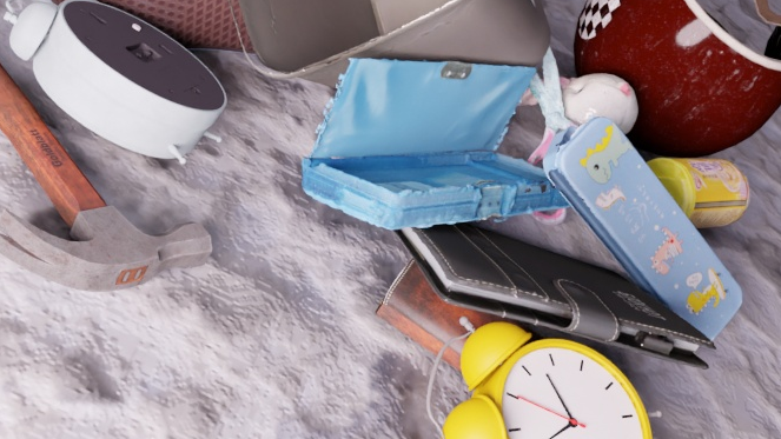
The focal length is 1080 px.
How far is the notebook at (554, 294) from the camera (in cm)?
76.8
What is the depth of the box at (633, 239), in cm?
85.4
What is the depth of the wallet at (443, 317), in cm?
73.7
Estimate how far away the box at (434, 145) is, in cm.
80.1
